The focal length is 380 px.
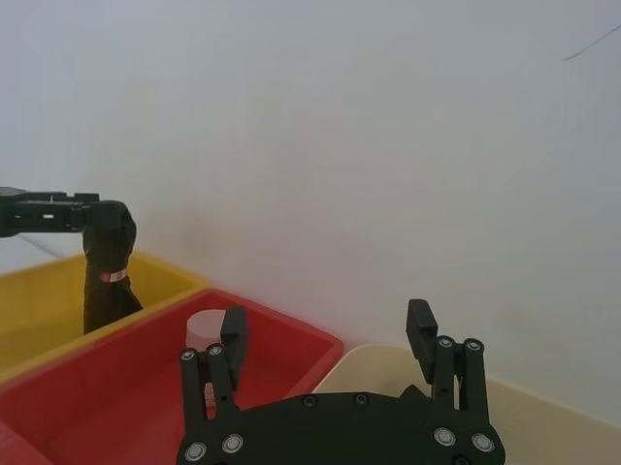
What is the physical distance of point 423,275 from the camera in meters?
0.36

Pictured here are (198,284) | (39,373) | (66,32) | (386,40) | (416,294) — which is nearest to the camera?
(39,373)

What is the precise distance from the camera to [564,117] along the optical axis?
10.92 inches

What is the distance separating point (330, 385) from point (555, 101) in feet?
0.92

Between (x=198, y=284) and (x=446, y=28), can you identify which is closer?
(x=446, y=28)

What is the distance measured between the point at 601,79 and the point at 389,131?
0.15 metres

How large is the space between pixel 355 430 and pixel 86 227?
344mm

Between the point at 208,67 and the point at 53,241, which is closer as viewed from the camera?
the point at 208,67

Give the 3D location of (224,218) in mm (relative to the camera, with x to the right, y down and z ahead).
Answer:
(-101, -16, 442)

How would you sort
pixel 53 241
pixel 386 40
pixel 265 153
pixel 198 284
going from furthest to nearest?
pixel 53 241 > pixel 198 284 > pixel 265 153 > pixel 386 40

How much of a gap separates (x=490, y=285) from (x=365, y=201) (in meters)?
0.13

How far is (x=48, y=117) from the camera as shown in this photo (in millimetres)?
554

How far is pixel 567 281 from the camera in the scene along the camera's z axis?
0.986ft

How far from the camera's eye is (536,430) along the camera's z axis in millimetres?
327

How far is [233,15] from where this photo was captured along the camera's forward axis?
1.253ft

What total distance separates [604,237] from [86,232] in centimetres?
44.5

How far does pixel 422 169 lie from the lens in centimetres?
33.4

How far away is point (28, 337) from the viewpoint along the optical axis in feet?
1.35

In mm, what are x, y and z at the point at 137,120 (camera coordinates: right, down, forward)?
(-218, -140, 472)

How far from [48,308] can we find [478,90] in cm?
49.6

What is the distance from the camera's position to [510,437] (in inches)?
13.18

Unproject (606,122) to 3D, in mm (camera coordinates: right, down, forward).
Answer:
(208, -78, 266)

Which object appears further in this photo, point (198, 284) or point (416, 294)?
point (198, 284)
